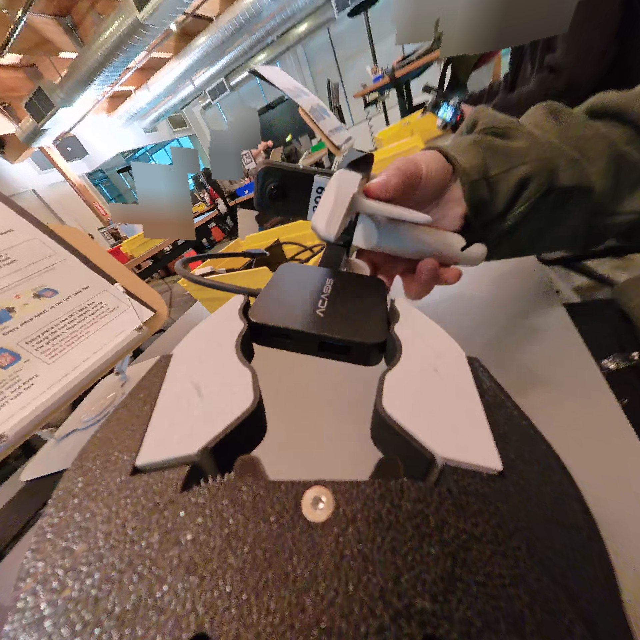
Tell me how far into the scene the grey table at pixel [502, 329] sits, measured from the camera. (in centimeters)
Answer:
28.5 cm, roughly.
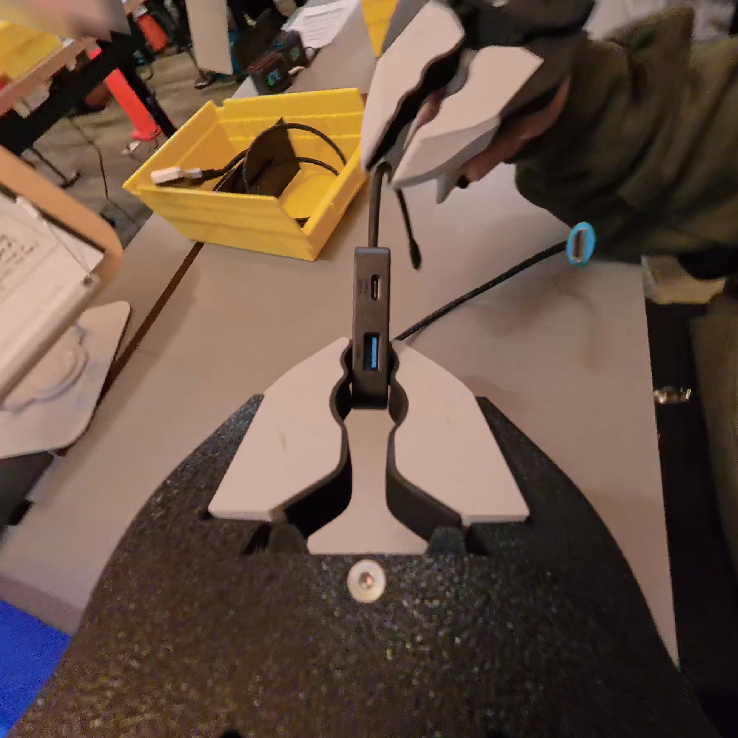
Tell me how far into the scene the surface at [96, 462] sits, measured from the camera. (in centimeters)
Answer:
35.3 cm, roughly.
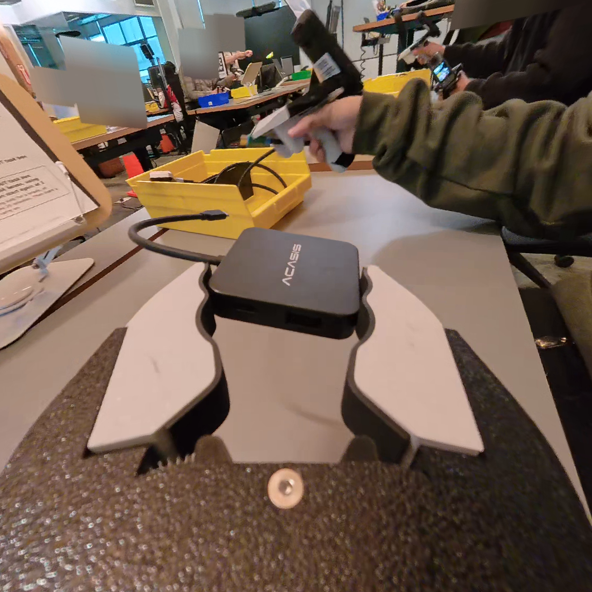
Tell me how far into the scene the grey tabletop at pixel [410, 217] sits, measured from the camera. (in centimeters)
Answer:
48.5 cm, roughly.
